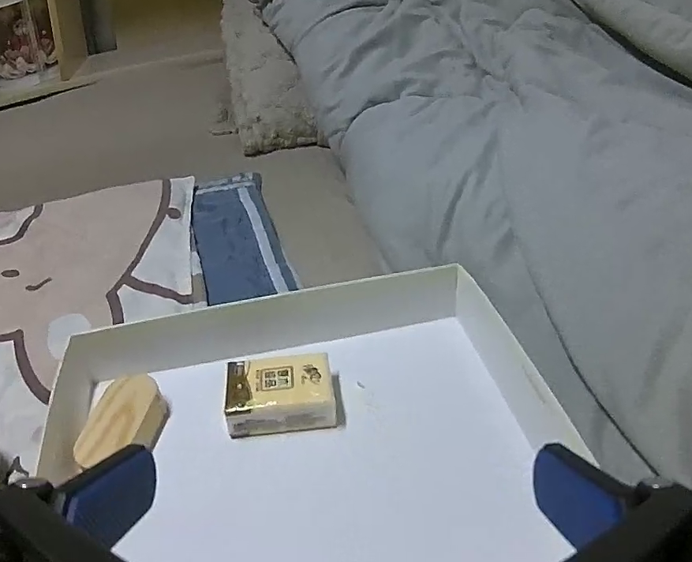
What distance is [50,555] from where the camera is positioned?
0.06 m

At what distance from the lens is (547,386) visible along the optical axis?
1.125 ft

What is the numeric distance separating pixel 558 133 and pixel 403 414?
265 millimetres

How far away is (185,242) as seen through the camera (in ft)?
1.90

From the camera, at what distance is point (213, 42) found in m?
1.23

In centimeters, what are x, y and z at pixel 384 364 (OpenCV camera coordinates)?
(2.9, 6.3, 44.3)

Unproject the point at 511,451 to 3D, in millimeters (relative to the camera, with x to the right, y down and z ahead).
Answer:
(110, 112, 367)

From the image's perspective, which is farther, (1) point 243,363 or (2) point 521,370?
(1) point 243,363

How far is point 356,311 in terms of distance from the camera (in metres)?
0.46

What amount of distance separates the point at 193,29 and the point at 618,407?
1314 mm

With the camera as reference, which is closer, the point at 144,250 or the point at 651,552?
the point at 651,552

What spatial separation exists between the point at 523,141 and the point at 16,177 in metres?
0.72

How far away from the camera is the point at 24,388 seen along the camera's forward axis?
1.430 ft

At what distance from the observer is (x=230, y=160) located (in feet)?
2.67

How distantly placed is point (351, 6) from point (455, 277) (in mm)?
480

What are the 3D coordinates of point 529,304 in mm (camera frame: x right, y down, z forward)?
(131, 16, 405)

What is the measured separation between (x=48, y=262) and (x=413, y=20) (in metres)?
0.54

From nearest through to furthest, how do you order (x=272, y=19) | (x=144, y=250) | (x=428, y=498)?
(x=428, y=498) < (x=144, y=250) < (x=272, y=19)

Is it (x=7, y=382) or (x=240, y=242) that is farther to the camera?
(x=240, y=242)

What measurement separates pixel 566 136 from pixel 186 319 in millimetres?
337

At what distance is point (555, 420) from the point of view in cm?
33.3

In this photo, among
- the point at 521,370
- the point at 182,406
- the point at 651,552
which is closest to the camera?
the point at 651,552

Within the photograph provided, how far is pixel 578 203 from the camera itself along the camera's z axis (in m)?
0.40
